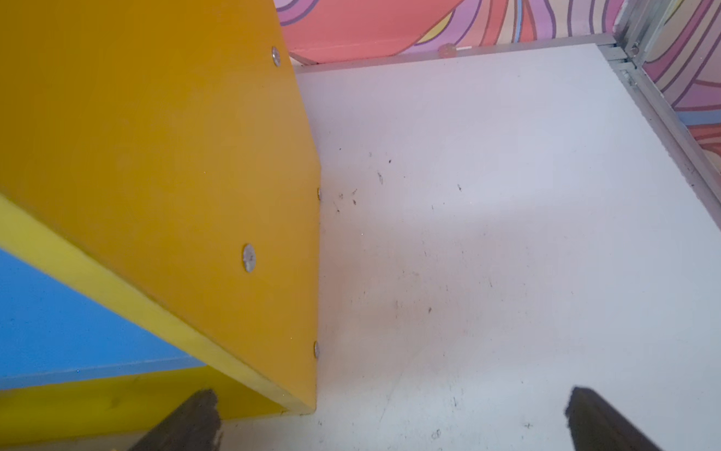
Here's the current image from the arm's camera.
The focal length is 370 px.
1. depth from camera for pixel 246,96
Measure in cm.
17.6
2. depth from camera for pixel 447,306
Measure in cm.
27.8
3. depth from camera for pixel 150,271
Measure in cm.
10.1
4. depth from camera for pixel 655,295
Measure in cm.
26.0
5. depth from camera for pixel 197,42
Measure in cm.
13.3
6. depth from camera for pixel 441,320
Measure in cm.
27.4
